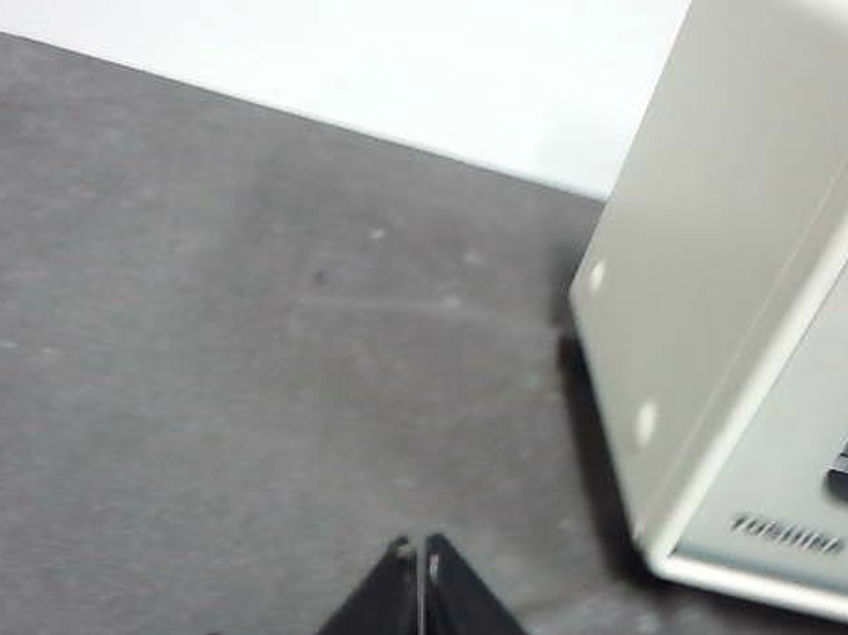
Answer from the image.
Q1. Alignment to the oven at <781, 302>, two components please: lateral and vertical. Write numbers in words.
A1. right: ten centimetres, then up: zero centimetres

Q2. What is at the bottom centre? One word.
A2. Gripper

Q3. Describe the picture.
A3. A pale, boxy Toshiba appliance stands at the right on a worn grey surface against a white background, with dark gripper fingers at the bottom.

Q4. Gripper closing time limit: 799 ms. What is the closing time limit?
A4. The gripper closing time limit is 799 ms.

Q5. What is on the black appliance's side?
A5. The appliance is not black; it is a pale off-white, with two light oval spots on its side.

